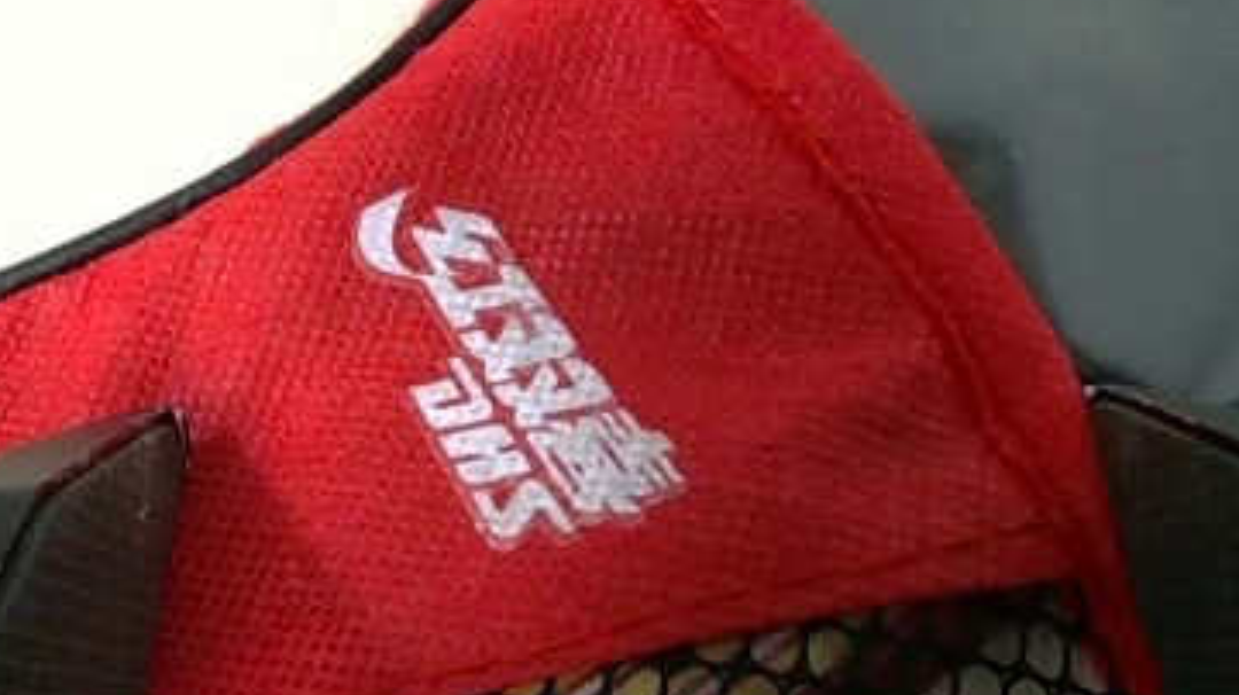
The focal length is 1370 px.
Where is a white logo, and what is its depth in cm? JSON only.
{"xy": [538, 442], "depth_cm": 10.2}
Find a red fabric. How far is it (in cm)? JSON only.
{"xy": [721, 201], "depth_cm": 10.7}
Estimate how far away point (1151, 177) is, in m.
0.114
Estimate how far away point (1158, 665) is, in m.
0.089
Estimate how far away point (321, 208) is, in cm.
11.4
